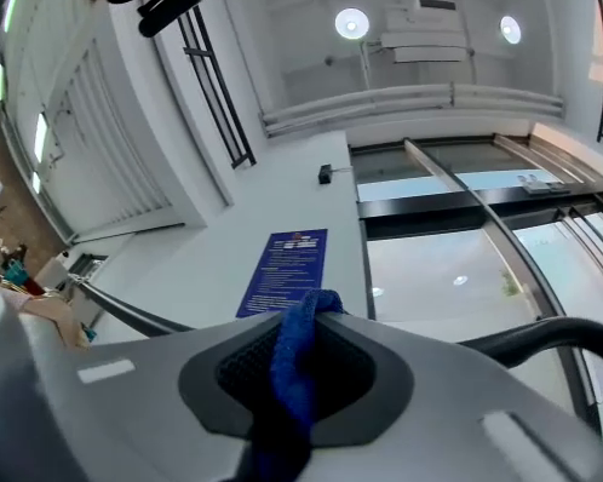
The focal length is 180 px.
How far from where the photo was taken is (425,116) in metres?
2.095

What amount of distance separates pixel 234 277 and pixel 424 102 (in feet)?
11.267

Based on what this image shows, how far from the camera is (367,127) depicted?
2.387m

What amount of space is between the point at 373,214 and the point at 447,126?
2.532 metres

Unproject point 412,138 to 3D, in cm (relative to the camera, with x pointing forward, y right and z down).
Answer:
(232.9, 175.3, -157.7)

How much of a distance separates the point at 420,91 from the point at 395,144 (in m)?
0.968

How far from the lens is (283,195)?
1.240 m

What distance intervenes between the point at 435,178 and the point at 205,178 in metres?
2.179

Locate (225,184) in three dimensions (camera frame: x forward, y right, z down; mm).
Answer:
(1308, -588, -428)

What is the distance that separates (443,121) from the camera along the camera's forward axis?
2.027 metres

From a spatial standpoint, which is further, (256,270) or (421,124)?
(421,124)

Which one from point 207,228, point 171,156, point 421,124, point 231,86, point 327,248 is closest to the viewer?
point 327,248

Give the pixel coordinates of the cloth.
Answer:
(292, 383)

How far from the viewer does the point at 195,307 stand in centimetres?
70.5

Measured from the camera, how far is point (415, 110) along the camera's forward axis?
2166 mm

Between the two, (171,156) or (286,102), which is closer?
(171,156)

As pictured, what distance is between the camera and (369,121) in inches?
93.06

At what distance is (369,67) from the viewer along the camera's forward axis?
2171 millimetres
